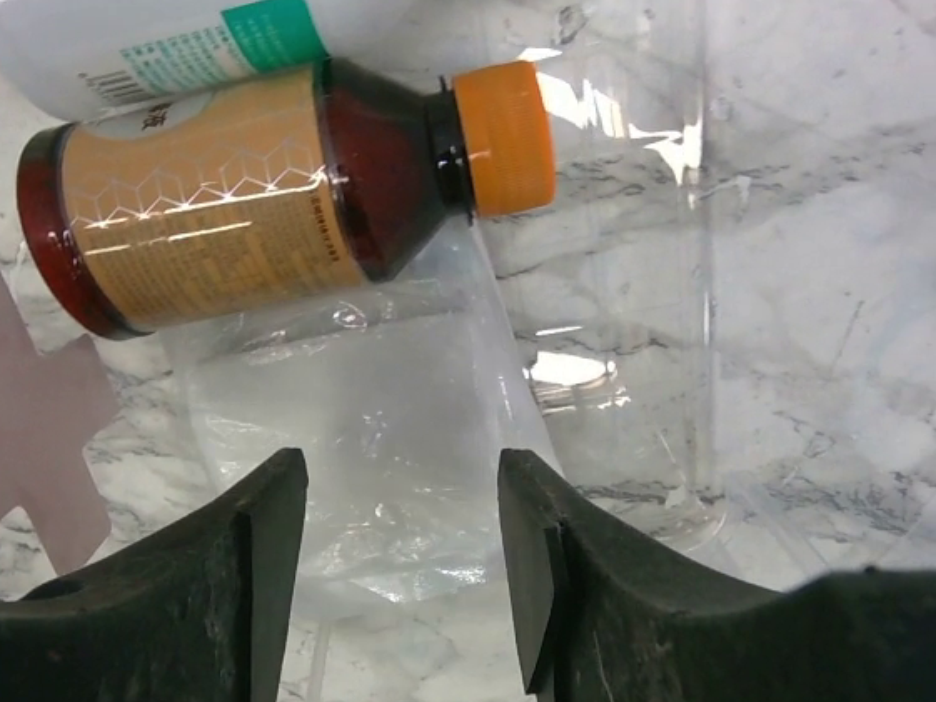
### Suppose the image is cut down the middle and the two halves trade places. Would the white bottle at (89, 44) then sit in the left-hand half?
No.

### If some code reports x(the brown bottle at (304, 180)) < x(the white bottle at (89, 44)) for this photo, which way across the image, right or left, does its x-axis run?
Left.

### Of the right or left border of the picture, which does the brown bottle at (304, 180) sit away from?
Right.

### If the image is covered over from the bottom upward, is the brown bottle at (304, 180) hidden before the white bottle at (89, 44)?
Yes.

